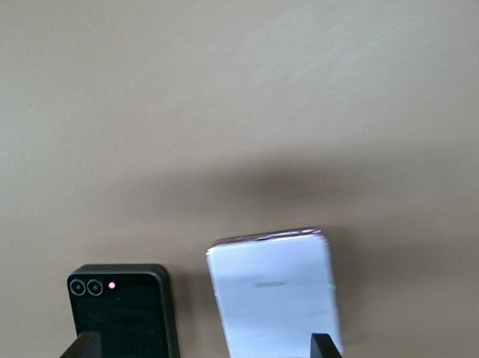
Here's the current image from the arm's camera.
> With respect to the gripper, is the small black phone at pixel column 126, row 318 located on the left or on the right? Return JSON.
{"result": "left"}
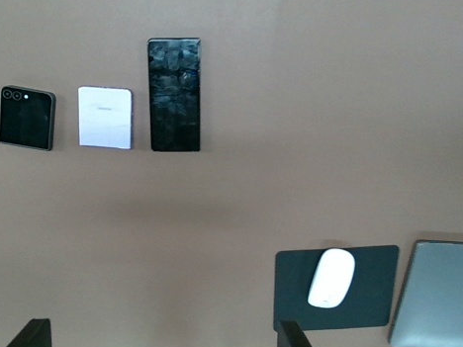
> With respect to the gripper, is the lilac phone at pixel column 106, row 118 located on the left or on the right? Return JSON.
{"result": "left"}
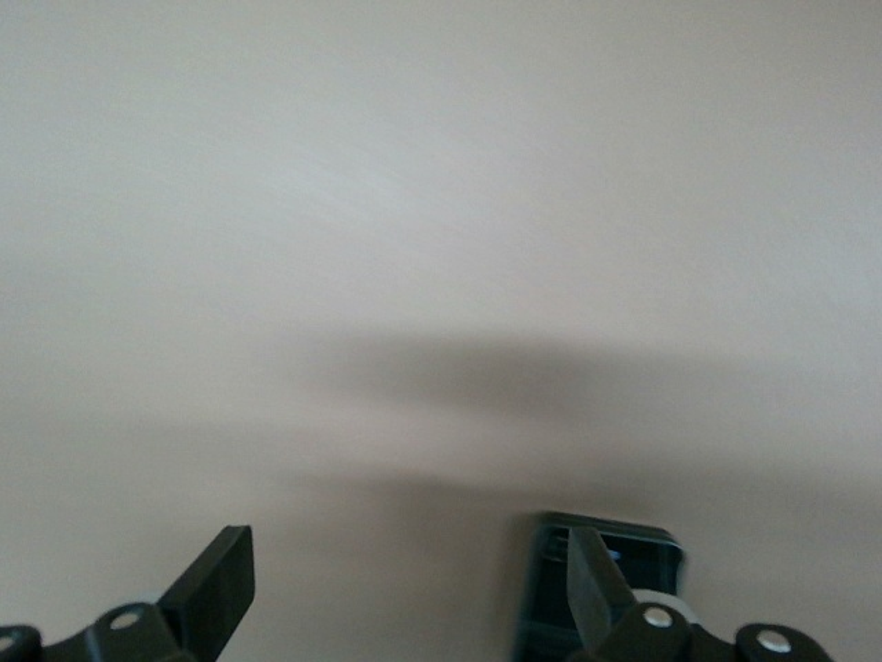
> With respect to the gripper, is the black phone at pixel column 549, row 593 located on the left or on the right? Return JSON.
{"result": "right"}
